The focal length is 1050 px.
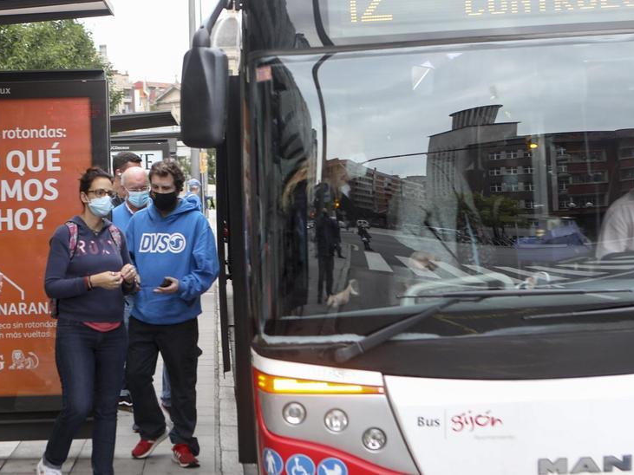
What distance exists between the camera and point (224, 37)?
463 cm

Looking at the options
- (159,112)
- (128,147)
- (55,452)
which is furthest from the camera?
(128,147)

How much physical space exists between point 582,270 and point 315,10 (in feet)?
4.41

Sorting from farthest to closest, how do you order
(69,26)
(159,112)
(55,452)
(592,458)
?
(69,26), (159,112), (55,452), (592,458)

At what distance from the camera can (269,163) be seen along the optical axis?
3847 millimetres

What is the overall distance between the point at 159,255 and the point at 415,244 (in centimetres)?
266

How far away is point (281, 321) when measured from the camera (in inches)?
149

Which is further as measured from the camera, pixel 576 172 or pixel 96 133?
pixel 96 133

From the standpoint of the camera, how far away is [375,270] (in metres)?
3.78

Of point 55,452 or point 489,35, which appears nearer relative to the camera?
point 489,35

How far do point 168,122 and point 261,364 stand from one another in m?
13.9

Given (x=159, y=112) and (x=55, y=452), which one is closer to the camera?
(x=55, y=452)

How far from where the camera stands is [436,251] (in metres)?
3.81

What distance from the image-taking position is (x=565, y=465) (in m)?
3.62

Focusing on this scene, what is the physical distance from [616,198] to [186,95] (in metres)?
1.62

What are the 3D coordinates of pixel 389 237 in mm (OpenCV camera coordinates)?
(262, -2, 3842)

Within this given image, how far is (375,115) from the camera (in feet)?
12.6

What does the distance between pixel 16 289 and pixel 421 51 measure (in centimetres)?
335

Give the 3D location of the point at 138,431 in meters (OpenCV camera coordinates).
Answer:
(-1.15, 1.25, 6.70)

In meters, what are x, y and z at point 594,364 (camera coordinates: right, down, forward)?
(0.94, 0.43, 3.68)

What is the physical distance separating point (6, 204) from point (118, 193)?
2.23 metres

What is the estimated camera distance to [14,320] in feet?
20.5

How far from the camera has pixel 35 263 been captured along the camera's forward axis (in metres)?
6.24
